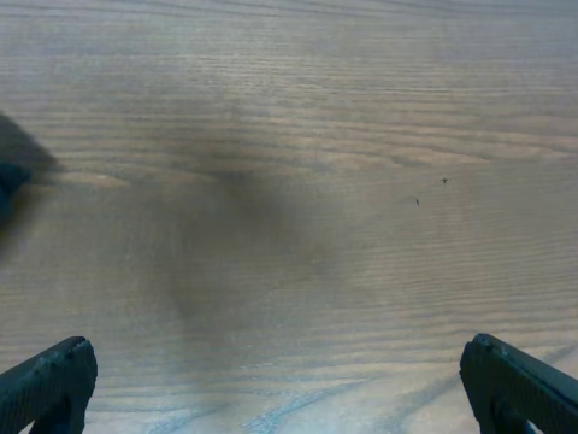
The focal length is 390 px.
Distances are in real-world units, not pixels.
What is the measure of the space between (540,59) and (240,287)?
43.2 centimetres

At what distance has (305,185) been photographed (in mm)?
355

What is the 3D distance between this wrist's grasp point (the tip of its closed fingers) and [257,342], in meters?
0.216

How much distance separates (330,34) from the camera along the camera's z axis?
42.5 centimetres

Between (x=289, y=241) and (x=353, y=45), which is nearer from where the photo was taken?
(x=289, y=241)

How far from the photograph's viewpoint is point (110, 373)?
279 millimetres

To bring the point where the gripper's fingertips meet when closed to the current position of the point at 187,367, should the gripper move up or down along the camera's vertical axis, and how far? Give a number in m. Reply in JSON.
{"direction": "down", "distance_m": 0.077}

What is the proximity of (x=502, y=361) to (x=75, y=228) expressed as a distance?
1.042 feet

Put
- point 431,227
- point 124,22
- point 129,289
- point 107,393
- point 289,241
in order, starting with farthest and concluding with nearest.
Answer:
point 124,22 → point 431,227 → point 289,241 → point 129,289 → point 107,393

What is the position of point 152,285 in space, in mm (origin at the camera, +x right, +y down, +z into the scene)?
(-108, 54, 305)

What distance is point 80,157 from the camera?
1.095 ft

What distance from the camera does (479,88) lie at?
427 millimetres

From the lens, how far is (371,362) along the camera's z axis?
0.308 m

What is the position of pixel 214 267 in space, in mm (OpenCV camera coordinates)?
(-60, 41, 317)

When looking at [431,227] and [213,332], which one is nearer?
[213,332]

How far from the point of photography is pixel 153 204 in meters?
0.328

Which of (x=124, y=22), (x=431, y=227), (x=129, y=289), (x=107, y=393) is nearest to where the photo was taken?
(x=107, y=393)

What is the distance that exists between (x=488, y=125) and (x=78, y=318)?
42.2 cm

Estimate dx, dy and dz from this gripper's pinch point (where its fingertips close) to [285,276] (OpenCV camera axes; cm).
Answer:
(0.0, 1.5, 22.8)

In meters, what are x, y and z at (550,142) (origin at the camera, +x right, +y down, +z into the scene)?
(0.276, -0.078, 0.415)

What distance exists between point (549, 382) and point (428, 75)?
41.1 centimetres

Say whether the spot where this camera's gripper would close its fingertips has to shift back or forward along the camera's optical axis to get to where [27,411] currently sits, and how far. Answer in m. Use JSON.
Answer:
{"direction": "back", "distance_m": 0.026}

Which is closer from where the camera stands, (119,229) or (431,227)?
(119,229)

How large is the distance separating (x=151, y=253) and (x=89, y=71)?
0.192 meters

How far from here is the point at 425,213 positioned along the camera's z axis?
36.3cm

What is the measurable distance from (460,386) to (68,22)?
1.611 feet

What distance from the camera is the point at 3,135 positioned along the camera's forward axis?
33.1 cm
